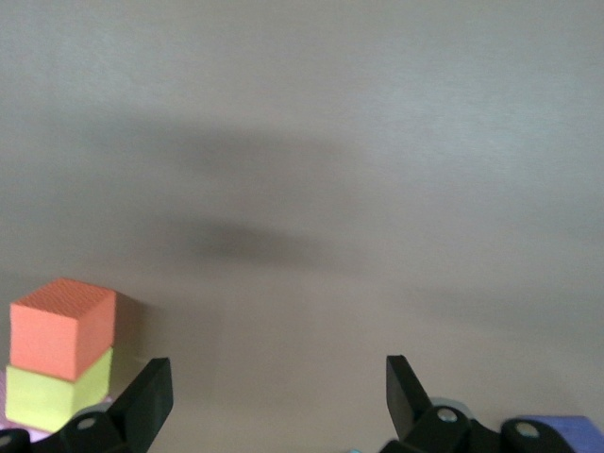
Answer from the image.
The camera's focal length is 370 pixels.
1. How much more must the gripper move forward for its fingers to be level with the orange block? In cm, please.
14.3
2. which way to nudge the arm for the orange block, left or right
left
